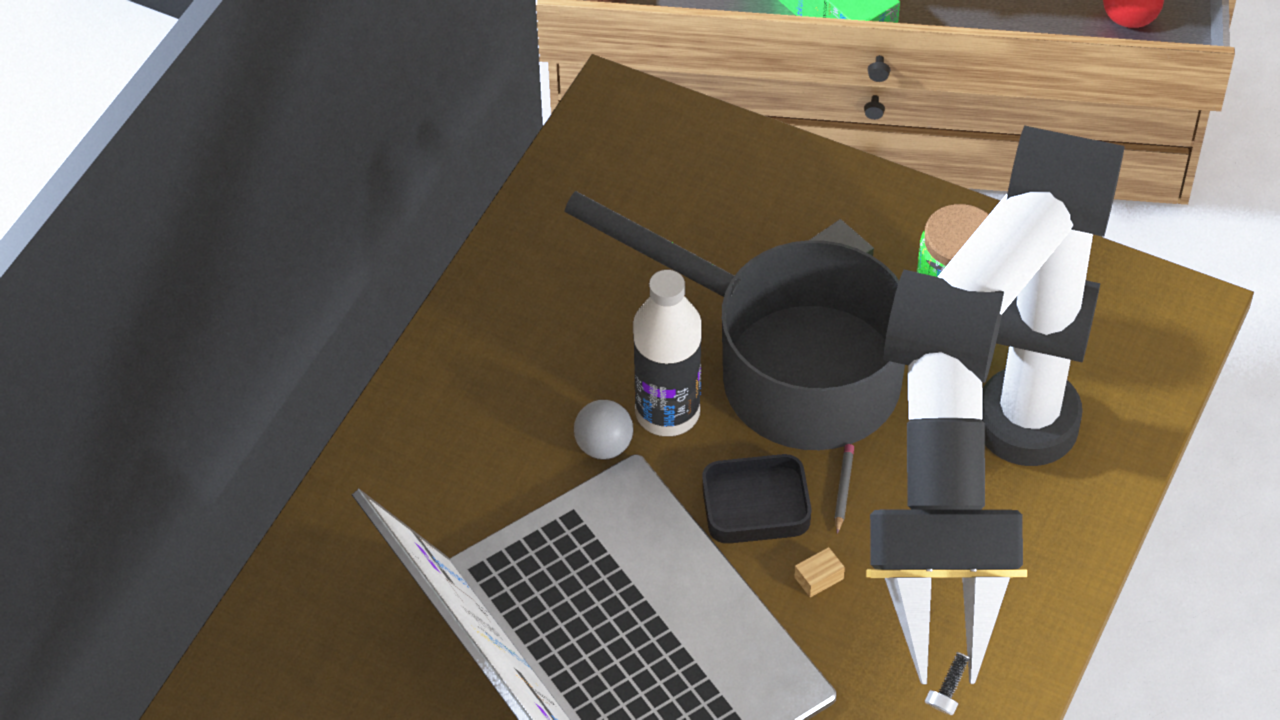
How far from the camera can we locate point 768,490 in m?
2.440

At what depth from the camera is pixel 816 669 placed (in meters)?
2.320

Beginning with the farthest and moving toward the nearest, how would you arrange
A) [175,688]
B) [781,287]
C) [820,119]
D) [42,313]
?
[820,119] → [781,287] → [175,688] → [42,313]

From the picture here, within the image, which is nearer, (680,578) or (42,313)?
(42,313)

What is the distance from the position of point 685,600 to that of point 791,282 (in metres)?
0.343

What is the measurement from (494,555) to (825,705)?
0.320 meters

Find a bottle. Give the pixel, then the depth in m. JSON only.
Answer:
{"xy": [667, 358], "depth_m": 2.385}

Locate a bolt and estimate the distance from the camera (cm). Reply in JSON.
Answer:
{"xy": [948, 686], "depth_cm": 202.1}

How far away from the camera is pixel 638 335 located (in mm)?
2384

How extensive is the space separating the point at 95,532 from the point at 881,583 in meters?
0.675

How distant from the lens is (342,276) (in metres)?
2.553

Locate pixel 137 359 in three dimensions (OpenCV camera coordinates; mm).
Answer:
(-409, 0, 2221)

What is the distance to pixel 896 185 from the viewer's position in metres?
2.654

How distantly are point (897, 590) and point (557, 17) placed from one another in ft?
4.616

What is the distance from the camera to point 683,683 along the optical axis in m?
2.312

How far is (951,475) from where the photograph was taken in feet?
6.586

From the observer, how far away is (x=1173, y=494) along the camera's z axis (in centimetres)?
337.9

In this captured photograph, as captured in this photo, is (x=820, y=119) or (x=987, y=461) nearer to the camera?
(x=987, y=461)

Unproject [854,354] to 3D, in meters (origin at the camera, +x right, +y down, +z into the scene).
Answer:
(0.199, -0.005, 2.528)
